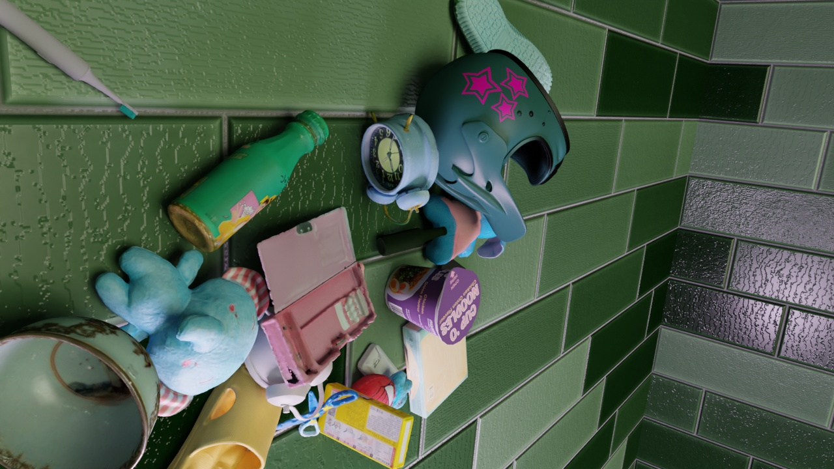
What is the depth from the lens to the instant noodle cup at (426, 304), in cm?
96.8
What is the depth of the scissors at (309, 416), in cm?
85.5
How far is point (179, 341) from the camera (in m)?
0.572
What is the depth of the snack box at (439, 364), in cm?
110.8
